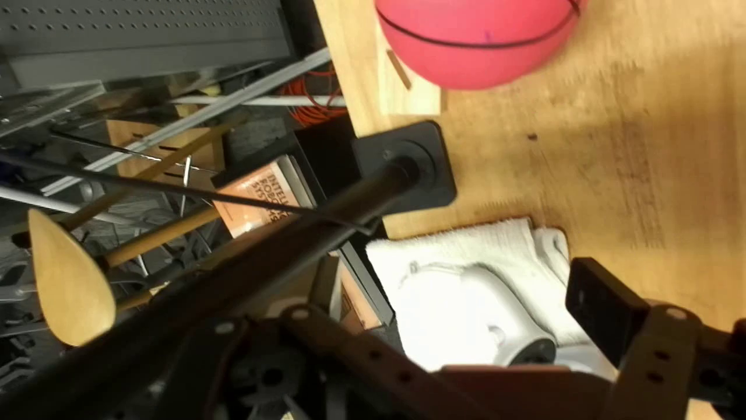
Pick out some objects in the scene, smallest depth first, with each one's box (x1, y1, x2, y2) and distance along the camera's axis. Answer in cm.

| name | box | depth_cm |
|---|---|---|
| red ball | [376, 0, 587, 89] | 21.9 |
| white towel | [367, 219, 591, 346] | 33.6 |
| wooden block | [375, 23, 444, 116] | 34.3 |
| gray metal pegboard | [0, 0, 290, 88] | 69.5 |
| orange book | [214, 156, 299, 238] | 92.0 |
| wooden paddle | [29, 207, 219, 346] | 102.2 |
| orange cable | [280, 64, 347, 127] | 140.5 |
| wooden block | [107, 120, 224, 190] | 165.9 |

